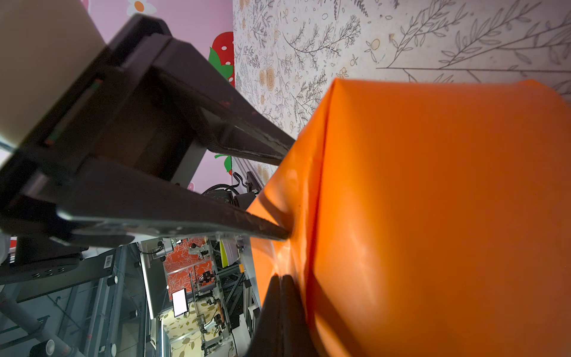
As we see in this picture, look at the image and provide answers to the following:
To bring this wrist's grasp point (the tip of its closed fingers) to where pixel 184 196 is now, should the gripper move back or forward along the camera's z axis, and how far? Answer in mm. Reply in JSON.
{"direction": "back", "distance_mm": 20}

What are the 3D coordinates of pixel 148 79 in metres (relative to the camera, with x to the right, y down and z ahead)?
(-0.057, -0.037, 0.085)

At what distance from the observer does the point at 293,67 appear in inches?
11.69

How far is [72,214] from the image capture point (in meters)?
0.062

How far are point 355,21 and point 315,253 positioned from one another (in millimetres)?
212

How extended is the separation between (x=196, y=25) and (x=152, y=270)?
2.901 feet

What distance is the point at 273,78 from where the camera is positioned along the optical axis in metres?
0.361

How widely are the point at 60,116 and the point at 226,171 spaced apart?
0.755 metres

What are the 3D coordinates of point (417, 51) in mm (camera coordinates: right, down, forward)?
(100, -85, 148)

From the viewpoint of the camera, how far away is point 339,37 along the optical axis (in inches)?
8.32

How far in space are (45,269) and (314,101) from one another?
41.8cm

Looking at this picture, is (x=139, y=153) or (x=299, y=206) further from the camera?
(x=139, y=153)

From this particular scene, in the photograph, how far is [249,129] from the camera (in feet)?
0.306

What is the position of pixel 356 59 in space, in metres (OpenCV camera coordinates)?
(0.073, -0.106, 0.198)

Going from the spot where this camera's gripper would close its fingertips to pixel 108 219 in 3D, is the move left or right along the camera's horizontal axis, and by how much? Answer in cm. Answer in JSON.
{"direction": "left", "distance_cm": 5.6}

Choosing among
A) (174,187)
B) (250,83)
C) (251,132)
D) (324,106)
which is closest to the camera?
(324,106)

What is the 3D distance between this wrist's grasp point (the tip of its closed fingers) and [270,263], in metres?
0.017

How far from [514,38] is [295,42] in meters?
0.231

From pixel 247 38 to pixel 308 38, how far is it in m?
0.247

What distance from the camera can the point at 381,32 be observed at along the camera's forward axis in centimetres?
17.0

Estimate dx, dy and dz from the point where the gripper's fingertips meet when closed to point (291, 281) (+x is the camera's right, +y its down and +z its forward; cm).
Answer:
(0.5, -0.7, -0.9)

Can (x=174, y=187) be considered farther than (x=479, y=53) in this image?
No

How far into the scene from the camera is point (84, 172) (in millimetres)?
66

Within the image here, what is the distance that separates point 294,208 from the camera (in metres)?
0.077

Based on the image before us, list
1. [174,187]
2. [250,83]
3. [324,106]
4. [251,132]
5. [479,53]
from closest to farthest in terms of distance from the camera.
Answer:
[324,106] < [174,187] < [251,132] < [479,53] < [250,83]

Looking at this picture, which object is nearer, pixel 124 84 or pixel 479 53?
pixel 124 84

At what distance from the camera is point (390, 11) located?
161 mm
